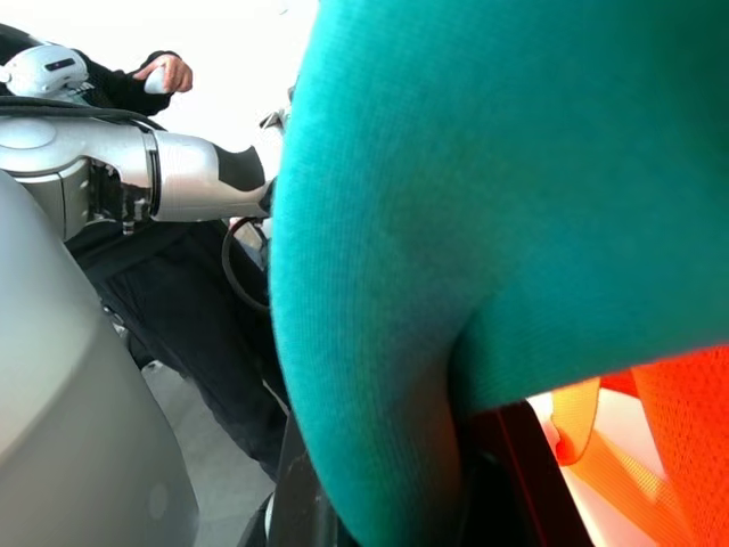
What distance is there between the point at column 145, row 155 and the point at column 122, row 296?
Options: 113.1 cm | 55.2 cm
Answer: 55.2 cm
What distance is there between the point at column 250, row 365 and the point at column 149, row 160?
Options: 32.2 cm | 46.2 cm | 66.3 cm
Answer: 66.3 cm
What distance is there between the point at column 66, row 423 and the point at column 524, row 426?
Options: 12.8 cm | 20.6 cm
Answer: 20.6 cm
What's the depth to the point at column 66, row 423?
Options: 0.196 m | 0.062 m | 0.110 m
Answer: 0.196 m
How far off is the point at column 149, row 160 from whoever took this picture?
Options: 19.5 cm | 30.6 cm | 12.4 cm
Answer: 30.6 cm
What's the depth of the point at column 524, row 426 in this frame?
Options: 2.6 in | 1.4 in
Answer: 2.6 in
